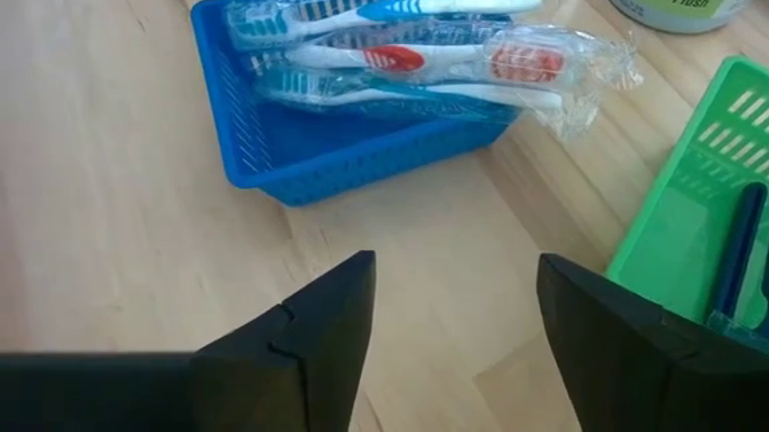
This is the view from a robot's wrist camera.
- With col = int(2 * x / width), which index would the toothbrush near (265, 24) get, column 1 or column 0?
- column 0
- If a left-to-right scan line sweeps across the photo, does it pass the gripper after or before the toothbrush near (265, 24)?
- after
